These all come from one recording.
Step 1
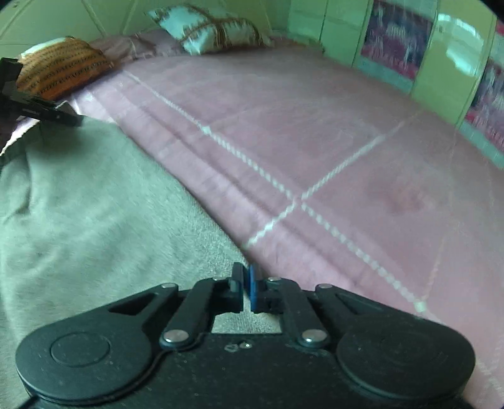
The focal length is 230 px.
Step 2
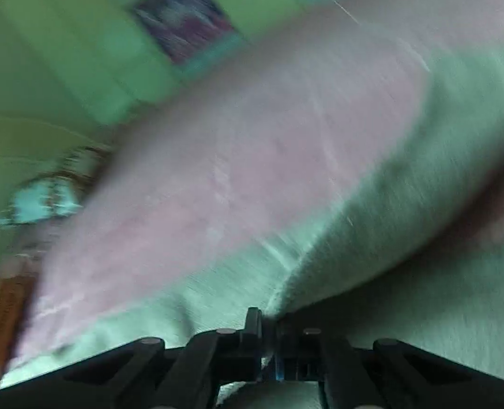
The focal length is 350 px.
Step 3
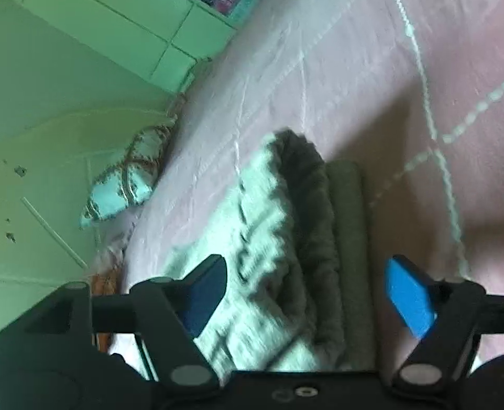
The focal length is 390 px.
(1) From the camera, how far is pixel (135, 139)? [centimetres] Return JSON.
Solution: {"result_cm": 129.8}
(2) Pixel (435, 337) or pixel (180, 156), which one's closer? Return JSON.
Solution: {"result": "pixel (435, 337)"}
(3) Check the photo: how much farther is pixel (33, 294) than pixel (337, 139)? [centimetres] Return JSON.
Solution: {"result_cm": 94.6}
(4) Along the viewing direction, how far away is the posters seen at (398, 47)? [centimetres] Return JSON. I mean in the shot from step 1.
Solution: {"result_cm": 93.1}
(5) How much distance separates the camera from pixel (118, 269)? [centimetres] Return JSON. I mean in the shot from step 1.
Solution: {"result_cm": 15.4}
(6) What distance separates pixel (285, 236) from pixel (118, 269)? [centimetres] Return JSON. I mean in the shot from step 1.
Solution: {"result_cm": 13.8}
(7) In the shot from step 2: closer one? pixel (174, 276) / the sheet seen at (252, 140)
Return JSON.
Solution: {"result": "pixel (174, 276)"}
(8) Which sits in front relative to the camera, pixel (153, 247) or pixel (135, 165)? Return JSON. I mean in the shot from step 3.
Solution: {"result": "pixel (153, 247)"}
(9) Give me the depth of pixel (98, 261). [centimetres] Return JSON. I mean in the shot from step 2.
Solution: {"result_cm": 57.0}
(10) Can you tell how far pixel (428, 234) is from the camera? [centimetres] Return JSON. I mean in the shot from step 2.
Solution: {"result_cm": 18.9}
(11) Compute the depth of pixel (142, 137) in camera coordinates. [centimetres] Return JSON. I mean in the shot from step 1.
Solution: {"result_cm": 27.4}
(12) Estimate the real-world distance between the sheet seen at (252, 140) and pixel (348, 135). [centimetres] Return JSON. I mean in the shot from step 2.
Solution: {"result_cm": 17.2}
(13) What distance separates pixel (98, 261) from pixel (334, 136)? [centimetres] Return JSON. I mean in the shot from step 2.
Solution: {"result_cm": 44.5}
